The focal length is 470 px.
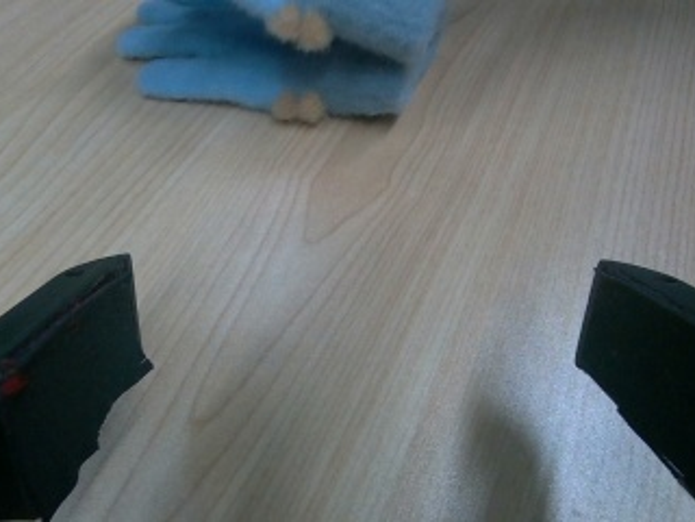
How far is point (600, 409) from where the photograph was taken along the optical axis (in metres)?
0.111

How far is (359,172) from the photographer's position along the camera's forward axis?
0.152 m

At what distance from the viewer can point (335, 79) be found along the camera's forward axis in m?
0.159

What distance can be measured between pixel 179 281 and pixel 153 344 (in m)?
0.019

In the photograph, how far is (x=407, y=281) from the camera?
130mm

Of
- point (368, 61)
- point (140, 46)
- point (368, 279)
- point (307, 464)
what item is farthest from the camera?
point (140, 46)

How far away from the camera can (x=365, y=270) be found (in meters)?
0.131

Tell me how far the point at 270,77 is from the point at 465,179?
3.03 inches

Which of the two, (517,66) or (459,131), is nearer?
(459,131)

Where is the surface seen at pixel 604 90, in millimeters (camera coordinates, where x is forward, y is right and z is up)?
(179, 94, 63)

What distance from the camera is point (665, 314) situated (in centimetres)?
7.5

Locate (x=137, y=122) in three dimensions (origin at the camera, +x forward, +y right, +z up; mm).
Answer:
(166, -77, 50)

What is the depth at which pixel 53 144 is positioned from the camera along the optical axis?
6.26 inches

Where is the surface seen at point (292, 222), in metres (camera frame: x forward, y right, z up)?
(0.140, -0.017, 0.011)

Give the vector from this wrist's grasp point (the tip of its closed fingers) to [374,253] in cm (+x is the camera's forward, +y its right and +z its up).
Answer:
(2.2, 0.5, 0.9)

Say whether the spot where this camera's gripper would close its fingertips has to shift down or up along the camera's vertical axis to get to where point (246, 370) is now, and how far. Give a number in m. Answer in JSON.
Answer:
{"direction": "down", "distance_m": 0.020}

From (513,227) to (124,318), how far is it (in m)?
0.109

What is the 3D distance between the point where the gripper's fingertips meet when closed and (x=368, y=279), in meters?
0.017

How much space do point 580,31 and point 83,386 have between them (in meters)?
0.222

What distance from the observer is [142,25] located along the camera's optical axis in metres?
0.193

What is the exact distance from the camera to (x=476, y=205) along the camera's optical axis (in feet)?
0.478

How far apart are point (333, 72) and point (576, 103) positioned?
89mm

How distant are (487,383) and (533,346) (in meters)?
0.016

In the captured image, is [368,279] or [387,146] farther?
[387,146]

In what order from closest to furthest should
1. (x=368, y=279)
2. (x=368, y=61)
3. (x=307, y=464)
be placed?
(x=307, y=464), (x=368, y=279), (x=368, y=61)

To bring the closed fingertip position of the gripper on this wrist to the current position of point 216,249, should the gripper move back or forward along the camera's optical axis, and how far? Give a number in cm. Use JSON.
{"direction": "forward", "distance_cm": 2.1}

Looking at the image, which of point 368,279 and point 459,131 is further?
point 459,131
